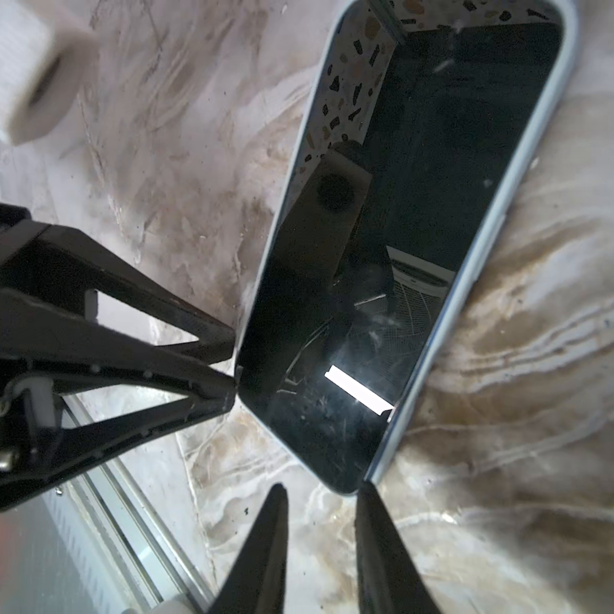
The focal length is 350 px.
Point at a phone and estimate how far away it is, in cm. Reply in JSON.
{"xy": [440, 84], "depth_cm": 10.4}
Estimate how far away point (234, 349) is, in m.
0.164
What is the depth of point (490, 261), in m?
0.101
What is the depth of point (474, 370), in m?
0.105
